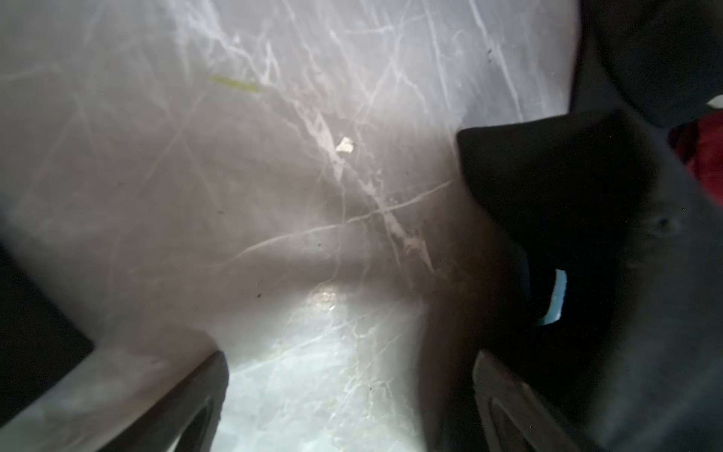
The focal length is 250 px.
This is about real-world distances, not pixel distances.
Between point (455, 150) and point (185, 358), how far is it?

14.7 cm

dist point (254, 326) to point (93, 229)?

5.9 cm

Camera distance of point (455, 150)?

13.4 cm

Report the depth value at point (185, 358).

9.1 cm

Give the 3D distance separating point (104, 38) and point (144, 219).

4.6 cm

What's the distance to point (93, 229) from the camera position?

7.3 cm

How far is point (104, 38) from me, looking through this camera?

6.6 cm

